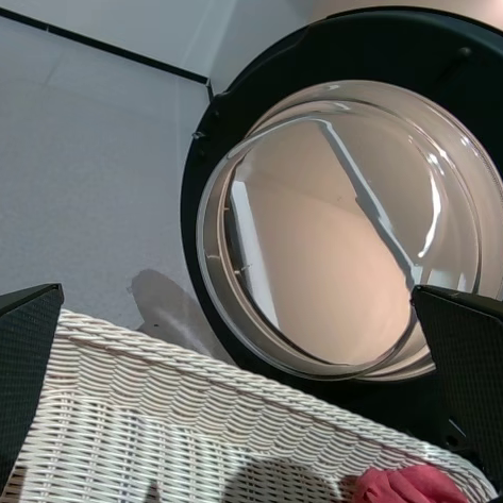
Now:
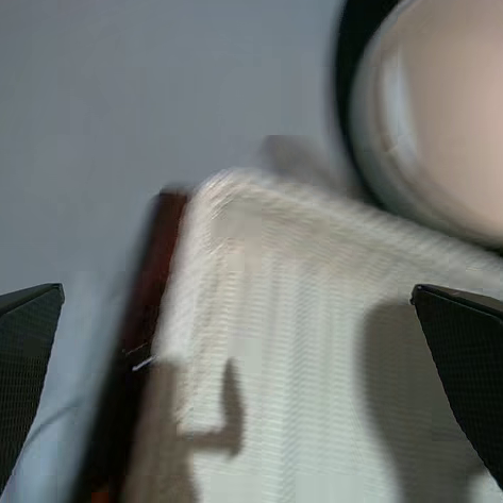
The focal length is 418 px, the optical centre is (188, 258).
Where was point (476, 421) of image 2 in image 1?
on the gripper
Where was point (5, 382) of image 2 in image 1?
on the gripper
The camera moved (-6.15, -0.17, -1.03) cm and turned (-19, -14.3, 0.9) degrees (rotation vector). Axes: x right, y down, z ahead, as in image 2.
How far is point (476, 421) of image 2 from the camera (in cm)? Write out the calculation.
In image 1: it moves with the camera, so can't triangulate
Depth ≈ 9.3 cm
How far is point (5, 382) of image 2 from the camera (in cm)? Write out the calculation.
In image 1: it moves with the camera, so can't triangulate
Depth ≈ 8.2 cm
